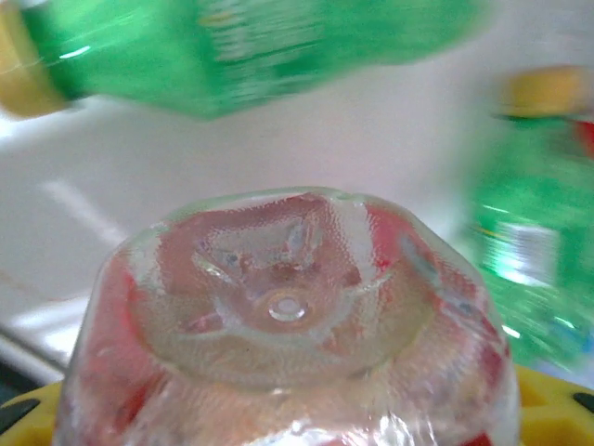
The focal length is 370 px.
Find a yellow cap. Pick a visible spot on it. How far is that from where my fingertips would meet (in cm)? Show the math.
Where the fingertips would meet: pixel (303, 358), depth ≈ 9.4 cm
Yellow cap: pixel (549, 90), depth ≈ 15.3 cm
Ahead = object depth − fingertip depth = 15.3 − 9.4 = 5.9 cm
Right of the fingertips ≈ 10.5 cm
Down from the fingertips ≈ -9.1 cm
Total distance = √(ahead² + right² + down²) = √(5.9² + 10.5² + (-9.1)²) = 15.1 cm
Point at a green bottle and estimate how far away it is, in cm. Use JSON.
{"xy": [202, 58], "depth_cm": 10.1}
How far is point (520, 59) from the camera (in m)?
0.190
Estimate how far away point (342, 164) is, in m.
0.182
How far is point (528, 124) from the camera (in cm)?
16.2
